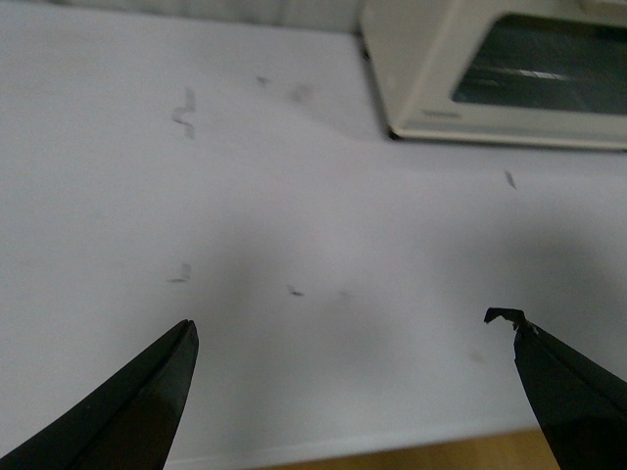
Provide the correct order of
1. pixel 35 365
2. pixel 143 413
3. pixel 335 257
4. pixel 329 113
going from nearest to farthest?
pixel 143 413
pixel 35 365
pixel 335 257
pixel 329 113

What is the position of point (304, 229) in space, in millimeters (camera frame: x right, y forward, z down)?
(-8, 340, -10)

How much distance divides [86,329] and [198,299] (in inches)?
2.99

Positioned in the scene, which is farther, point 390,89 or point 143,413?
point 390,89

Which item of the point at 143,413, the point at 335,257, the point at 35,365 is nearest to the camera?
the point at 143,413

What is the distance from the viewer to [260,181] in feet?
1.186

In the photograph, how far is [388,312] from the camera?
0.312m

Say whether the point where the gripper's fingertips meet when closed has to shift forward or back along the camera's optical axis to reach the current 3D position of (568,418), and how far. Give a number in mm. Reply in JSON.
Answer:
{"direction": "back", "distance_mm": 21}

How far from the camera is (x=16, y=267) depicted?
0.279 meters

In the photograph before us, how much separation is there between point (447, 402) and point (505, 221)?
19.9 centimetres

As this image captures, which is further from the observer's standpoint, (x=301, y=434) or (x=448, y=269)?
(x=448, y=269)

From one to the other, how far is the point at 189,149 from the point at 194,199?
0.203 ft

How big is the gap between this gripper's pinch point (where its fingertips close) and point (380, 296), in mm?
224

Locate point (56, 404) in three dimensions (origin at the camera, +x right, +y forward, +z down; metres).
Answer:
(-0.159, 0.240, 0.102)

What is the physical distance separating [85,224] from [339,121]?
262 millimetres

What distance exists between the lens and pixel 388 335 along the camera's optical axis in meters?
0.301

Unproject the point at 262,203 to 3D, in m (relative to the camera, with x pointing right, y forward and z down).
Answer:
(-0.045, 0.348, -0.033)

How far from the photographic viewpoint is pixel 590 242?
0.395 metres

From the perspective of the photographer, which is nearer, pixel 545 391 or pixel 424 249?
pixel 545 391

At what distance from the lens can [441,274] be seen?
1.118ft

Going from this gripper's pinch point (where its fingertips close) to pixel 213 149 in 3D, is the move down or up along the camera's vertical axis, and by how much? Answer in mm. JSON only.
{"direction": "up", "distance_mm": 109}

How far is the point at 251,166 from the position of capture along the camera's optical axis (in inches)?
14.56

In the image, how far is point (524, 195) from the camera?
0.414 metres

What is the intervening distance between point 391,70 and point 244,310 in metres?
0.288

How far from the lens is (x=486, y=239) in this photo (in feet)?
1.221

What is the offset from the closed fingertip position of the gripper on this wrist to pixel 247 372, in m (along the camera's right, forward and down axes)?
(-0.054, 0.166, 0.069)

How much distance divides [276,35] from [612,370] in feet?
1.614
